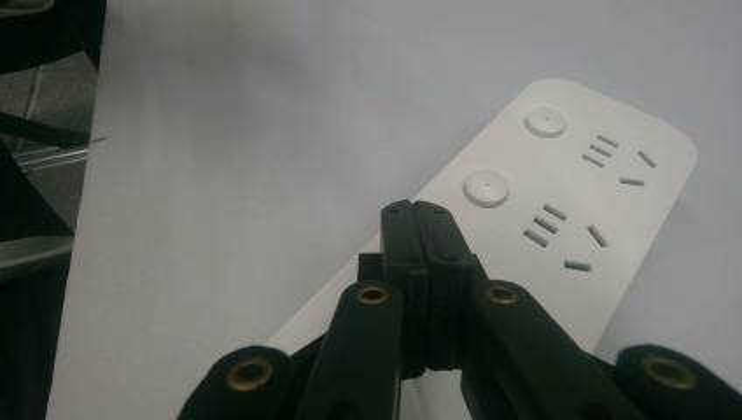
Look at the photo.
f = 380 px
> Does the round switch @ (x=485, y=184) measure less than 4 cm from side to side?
Yes
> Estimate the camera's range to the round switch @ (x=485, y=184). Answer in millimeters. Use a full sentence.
Along the camera's viewing axis, the round switch @ (x=485, y=184) is 131 mm out.
